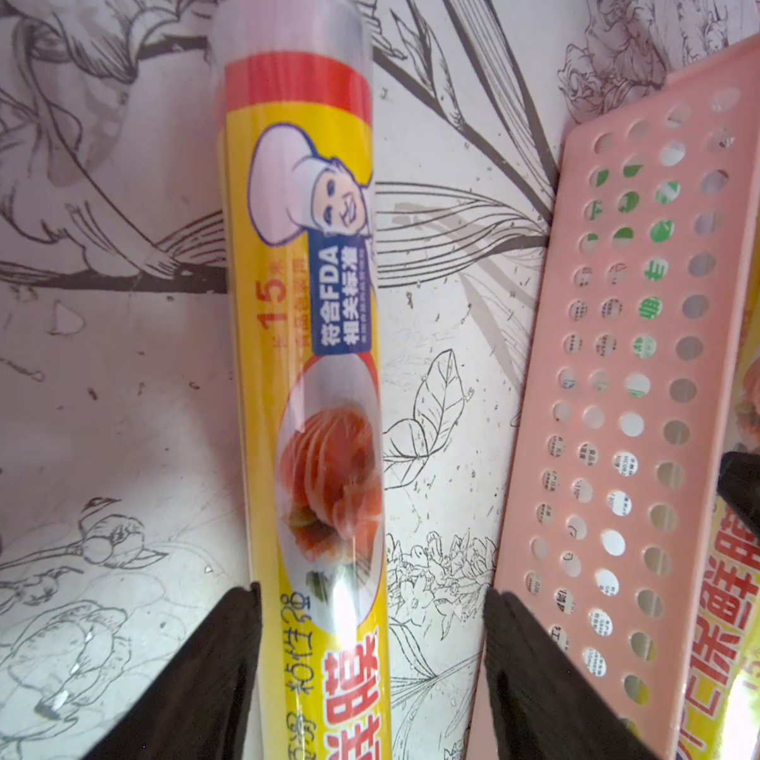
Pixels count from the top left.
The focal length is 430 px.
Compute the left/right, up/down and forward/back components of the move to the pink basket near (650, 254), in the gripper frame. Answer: 111 mm right, then 51 mm up, then 110 mm forward
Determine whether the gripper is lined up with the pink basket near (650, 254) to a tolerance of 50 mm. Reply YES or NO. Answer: NO
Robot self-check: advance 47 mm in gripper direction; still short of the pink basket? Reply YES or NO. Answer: YES
